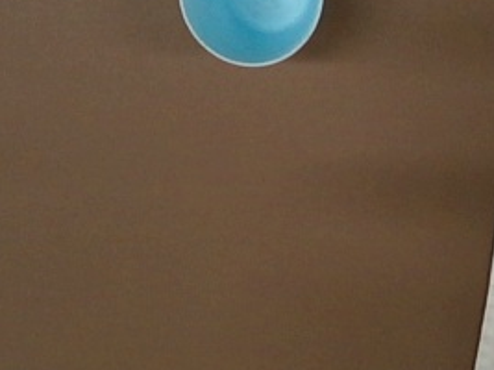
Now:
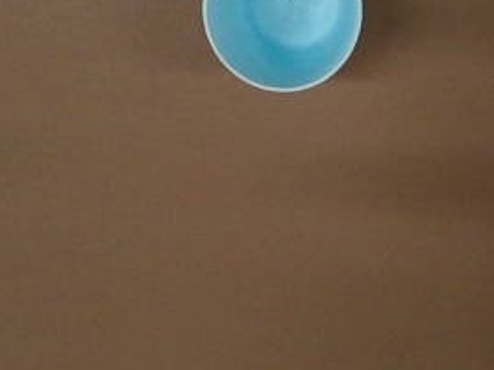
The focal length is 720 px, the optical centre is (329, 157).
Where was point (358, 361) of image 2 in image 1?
[327, 329]
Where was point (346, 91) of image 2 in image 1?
[313, 70]
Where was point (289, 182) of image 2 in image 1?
[263, 158]
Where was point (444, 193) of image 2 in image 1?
[408, 169]
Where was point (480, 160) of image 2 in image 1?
[440, 138]
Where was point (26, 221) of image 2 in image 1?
[17, 193]
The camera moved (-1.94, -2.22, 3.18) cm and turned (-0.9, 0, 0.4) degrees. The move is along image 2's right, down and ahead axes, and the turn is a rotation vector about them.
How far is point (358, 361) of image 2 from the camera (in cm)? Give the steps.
Match in image 1: (327, 329)
Lens distortion: small
With the camera's turn undone = (327, 329) rotated by (0.9, 0, -0.4) degrees = (328, 317)
Disparity in y = 317 - 361 = -44 px
Pixels from centre = 317 - 157 = 160 px
Depth = (focal length × move down - pixels from centre × move ahead) / disparity = (720 × (-2.22) - 160 × 3.18) / (-44) = (-1598.4 - 508.8) / (-44) = -2107.2 / (-44) = 47.9 cm
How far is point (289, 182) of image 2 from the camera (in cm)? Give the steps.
Match in image 1: (263, 158)
Lens distortion: small
With the camera's turn undone = (263, 158) rotated by (0.9, 0, -0.4) degrees = (263, 147)
Disparity in y = 147 - 182 = -35 px
Pixels from centre = 147 - 157 = -10 px
Depth = (focal length × move down - pixels from centre × move ahead) / disparity = (720 × (-2.22) - (-10) × 3.18) / (-35) = (-1598.4 - (-31.8)) / (-35) = -1566.6 / (-35) = 44.8 cm
